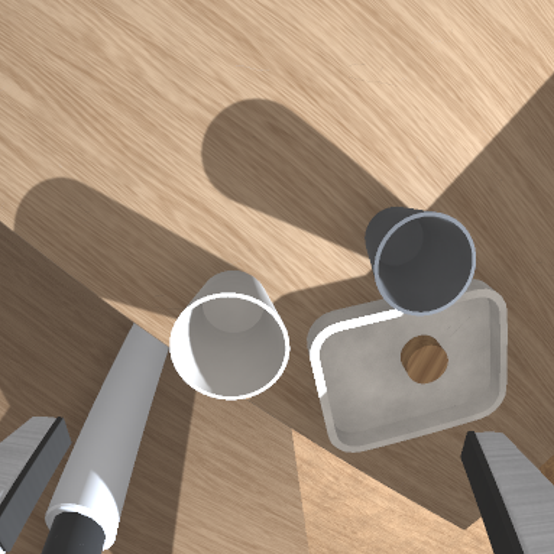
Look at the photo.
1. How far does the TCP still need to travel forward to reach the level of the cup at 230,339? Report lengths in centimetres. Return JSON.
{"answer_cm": 27.9}
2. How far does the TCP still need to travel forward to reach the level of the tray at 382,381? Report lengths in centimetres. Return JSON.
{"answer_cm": 30.5}
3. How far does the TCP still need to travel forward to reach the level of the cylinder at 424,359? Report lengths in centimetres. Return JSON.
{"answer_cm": 28.8}
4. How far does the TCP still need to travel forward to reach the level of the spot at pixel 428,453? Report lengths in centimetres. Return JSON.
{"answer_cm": 31.3}
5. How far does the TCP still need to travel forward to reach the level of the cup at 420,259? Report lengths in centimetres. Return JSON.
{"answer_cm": 30.1}
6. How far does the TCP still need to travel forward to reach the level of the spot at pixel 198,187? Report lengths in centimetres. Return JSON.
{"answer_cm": 29.3}
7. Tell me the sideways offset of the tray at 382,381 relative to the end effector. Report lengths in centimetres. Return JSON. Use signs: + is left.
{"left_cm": -8.1}
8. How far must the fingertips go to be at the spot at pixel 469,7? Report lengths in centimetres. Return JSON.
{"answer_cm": 39.0}
